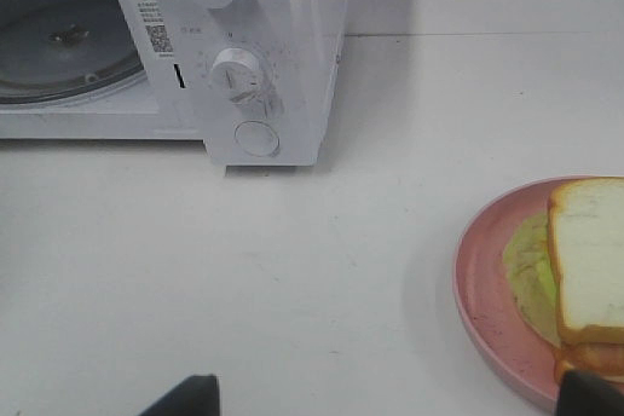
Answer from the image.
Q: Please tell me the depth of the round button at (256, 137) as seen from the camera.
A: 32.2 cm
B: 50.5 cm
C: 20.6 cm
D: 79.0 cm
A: B
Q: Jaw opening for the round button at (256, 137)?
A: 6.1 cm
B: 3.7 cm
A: B
